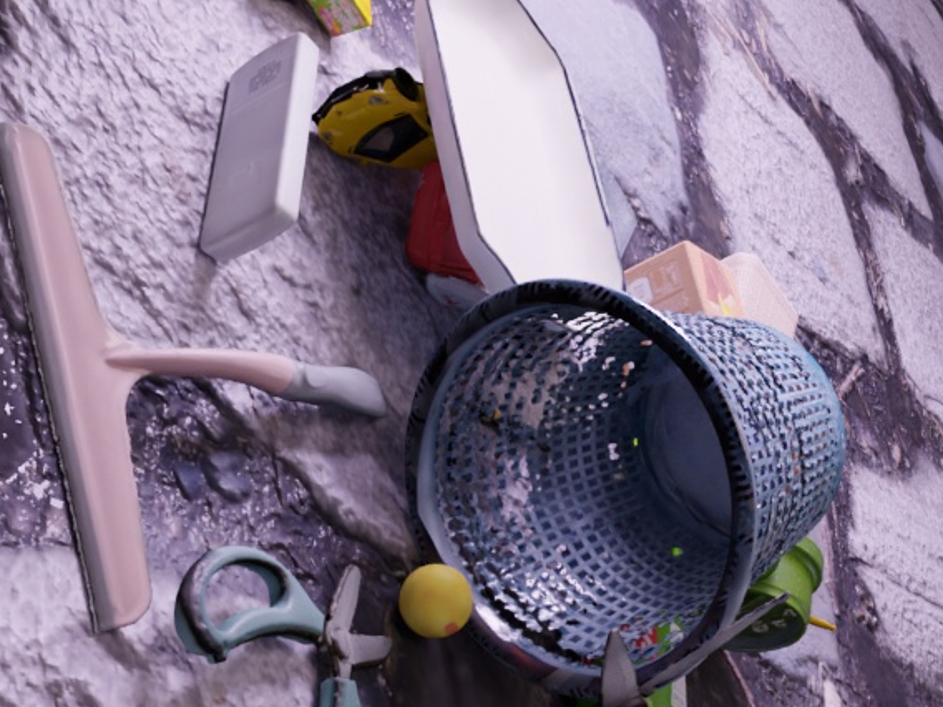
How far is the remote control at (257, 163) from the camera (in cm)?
84.1
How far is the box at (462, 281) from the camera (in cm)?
103.3
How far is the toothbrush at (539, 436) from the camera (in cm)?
104.0
